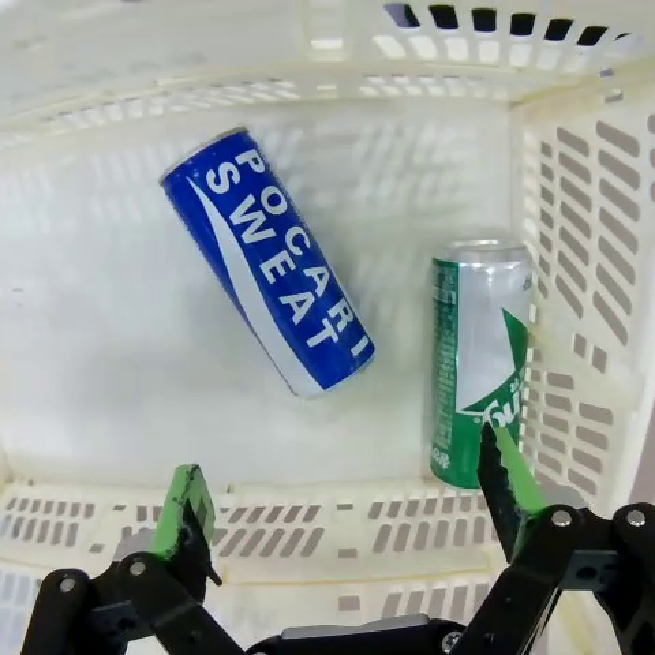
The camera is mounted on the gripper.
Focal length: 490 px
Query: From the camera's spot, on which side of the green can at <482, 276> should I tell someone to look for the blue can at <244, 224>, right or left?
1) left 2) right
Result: 1
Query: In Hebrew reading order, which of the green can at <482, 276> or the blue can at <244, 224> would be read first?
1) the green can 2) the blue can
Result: 1
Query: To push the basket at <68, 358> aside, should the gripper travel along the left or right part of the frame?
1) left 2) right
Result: 1
